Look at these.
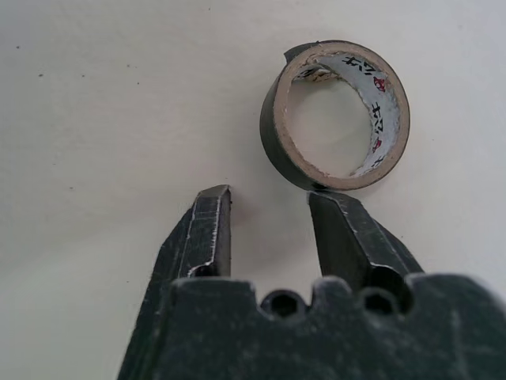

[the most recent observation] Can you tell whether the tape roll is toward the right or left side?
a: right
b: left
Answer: a
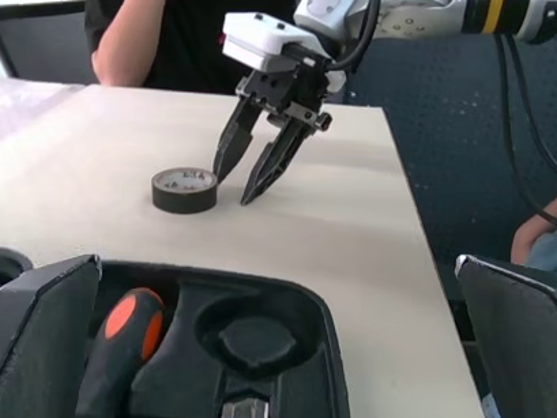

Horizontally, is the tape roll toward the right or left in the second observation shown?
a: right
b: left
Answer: b
